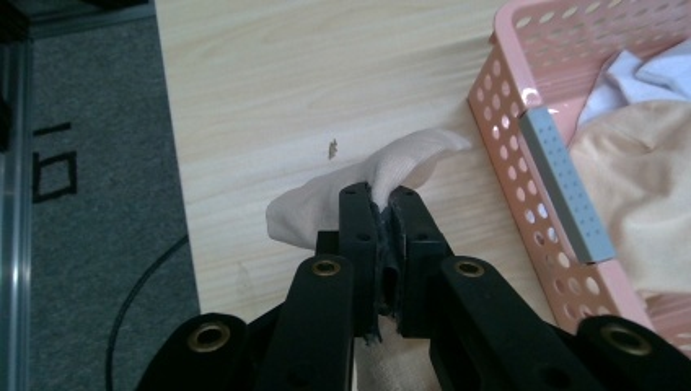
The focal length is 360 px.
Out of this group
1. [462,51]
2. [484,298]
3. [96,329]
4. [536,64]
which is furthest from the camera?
[96,329]

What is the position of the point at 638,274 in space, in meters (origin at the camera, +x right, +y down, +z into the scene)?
(0.164, 0.044, 0.196)

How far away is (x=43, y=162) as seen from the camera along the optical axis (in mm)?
940

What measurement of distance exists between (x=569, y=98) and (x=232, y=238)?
0.273 m

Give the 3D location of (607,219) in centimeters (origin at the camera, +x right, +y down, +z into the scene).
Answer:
(16.6, 1.5, 22.3)

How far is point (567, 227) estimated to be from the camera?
0.169 m

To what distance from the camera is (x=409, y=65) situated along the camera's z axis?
281 millimetres

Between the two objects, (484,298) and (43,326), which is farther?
(43,326)

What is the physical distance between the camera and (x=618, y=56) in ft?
0.862

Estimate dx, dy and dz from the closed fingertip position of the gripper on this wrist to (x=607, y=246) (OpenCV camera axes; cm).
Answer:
(10.8, 1.6, 4.5)

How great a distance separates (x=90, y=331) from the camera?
2.706ft

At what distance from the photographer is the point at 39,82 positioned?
1009mm

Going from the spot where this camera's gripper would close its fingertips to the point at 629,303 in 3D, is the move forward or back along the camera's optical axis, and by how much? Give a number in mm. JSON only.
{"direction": "forward", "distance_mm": 40}

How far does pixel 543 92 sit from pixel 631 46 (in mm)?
72

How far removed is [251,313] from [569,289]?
0.634 ft

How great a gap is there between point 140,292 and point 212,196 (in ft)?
2.469

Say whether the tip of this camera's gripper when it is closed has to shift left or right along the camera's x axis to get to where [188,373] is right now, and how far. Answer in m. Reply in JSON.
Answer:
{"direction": "left", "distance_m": 0.032}

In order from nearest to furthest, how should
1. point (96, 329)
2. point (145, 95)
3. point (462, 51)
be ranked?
point (462, 51), point (96, 329), point (145, 95)

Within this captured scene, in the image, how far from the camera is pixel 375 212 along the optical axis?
108mm

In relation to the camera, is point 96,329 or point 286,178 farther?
point 96,329

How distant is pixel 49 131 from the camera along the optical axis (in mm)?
965

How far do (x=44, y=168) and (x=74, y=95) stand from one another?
0.224m

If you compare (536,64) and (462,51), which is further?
(462,51)

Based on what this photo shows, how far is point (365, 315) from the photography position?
82 mm

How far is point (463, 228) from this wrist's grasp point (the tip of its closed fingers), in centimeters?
15.2

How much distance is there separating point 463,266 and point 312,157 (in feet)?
0.641

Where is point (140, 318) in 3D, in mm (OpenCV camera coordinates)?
(-483, 290, 830)
